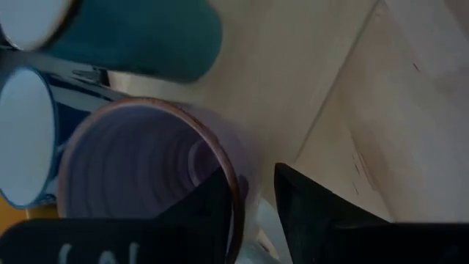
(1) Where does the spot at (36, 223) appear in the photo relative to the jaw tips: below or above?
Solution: below
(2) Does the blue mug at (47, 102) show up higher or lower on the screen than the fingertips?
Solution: higher
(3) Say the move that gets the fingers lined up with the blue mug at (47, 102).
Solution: left 11.1 centimeters, up 2.8 centimeters
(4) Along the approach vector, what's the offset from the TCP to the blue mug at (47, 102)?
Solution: about 2.8 centimeters
